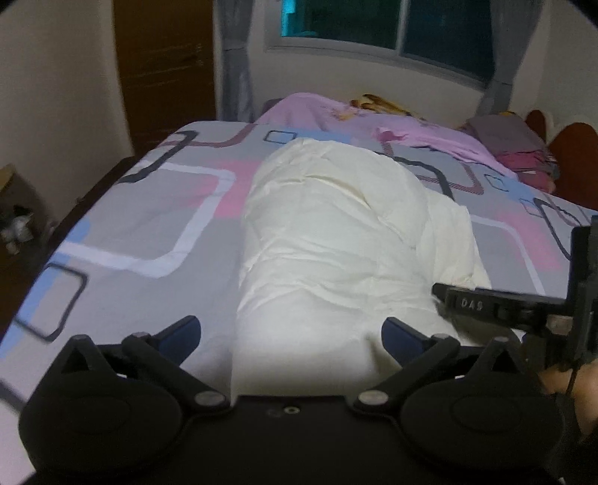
cream quilted garment visible: yep
the point at <372, 213> observed depth (centimeters): 22.1
pink blanket pixel: <411, 130>
sensor-to-point at <110, 145> distance (centimeters): 189.5
distance the bed at <157, 208> to the point at <262, 341> (centimeters): 31.2
